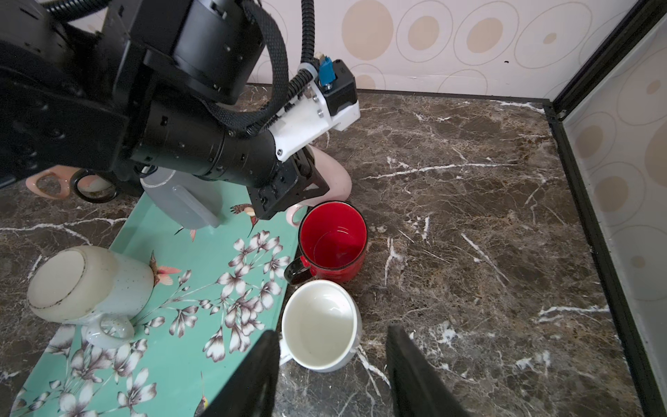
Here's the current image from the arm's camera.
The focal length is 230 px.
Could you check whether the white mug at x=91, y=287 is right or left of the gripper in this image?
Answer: left
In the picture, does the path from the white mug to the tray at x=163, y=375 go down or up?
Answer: down
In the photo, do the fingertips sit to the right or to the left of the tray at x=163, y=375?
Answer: right
